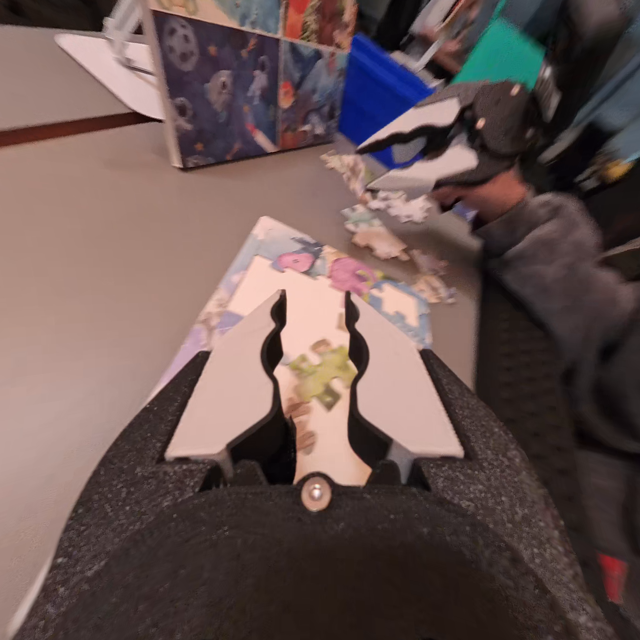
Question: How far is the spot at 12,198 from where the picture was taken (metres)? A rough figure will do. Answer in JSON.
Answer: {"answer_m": 0.19}

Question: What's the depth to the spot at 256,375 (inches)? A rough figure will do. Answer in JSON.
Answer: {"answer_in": 3}

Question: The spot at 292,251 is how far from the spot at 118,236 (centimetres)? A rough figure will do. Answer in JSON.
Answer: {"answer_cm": 15}

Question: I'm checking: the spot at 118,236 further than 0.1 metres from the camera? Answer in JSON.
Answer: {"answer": true}

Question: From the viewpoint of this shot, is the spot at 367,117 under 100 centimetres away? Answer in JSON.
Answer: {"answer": true}

